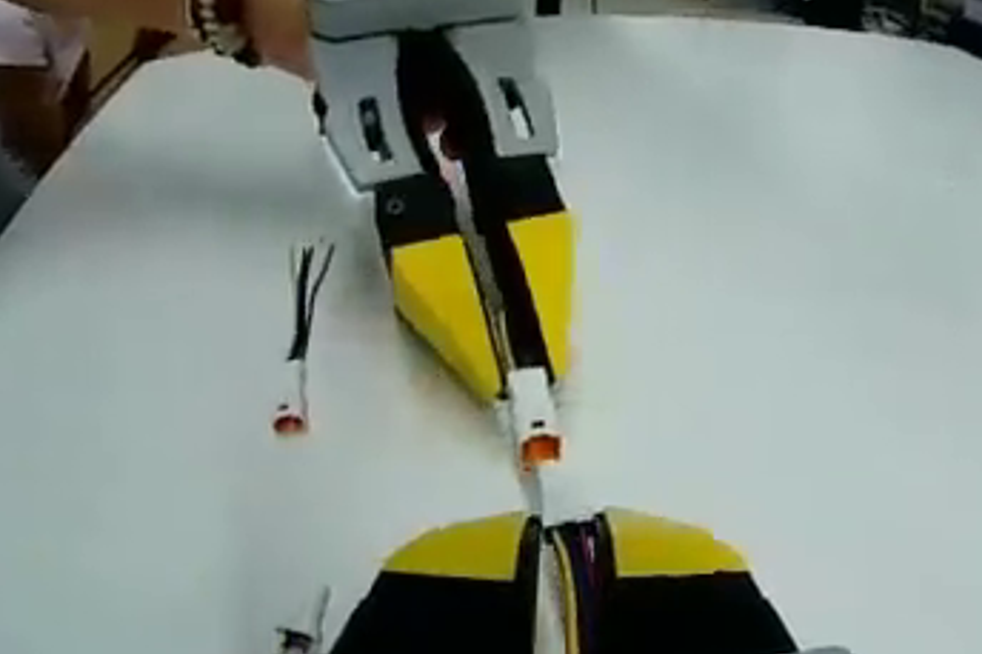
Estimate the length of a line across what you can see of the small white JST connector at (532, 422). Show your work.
Real span: about 2.8 cm
Opposite edges: (521, 368), (542, 463)
Span in pixels = sqrt((542 - 521)^2 + (463 - 368)^2) = 97 px
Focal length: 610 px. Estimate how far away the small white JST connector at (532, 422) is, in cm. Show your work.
Depth = focal length * real span / span in pixels = 610 * 2.8 / 97 = 17.6 cm
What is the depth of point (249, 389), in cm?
18.4
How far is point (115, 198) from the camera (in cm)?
28.4
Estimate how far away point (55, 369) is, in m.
0.176
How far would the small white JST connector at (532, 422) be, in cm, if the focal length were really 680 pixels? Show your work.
Depth = focal length * real span / span in pixels = 680 * 2.8 / 97 = 19.6 cm
